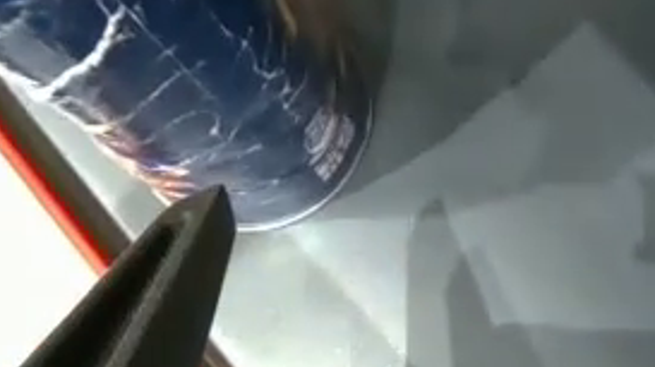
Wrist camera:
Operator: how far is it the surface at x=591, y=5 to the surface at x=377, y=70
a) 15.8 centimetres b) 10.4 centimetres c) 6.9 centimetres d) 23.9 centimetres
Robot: c)
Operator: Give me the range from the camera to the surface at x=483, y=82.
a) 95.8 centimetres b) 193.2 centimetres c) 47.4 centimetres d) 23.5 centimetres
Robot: d)
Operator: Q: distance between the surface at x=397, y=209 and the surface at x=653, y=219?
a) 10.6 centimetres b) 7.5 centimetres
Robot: b)
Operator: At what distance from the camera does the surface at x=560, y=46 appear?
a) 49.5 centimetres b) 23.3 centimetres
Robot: b)
